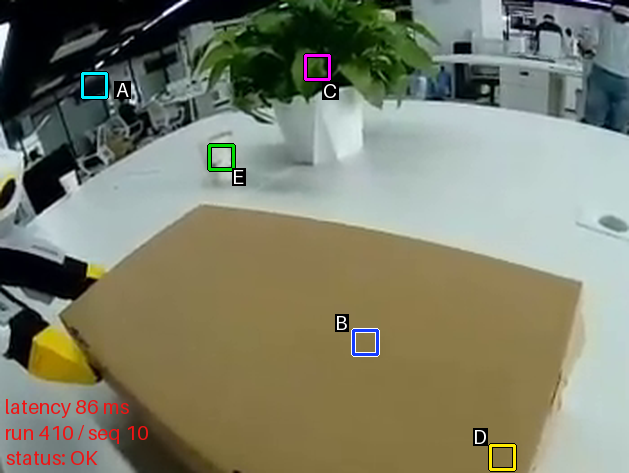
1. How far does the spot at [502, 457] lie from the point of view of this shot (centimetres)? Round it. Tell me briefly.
About 8 centimeters from the camera.
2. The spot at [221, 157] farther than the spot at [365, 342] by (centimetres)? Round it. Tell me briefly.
54 centimeters more distance.
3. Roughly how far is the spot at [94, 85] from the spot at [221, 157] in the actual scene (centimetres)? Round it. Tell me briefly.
Straight line: 621 centimeters.
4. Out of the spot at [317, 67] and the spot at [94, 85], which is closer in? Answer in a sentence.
The spot at [317, 67] is the nearer one.
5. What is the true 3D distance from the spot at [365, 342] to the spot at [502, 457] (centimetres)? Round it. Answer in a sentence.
They're about 6 centimeters apart.
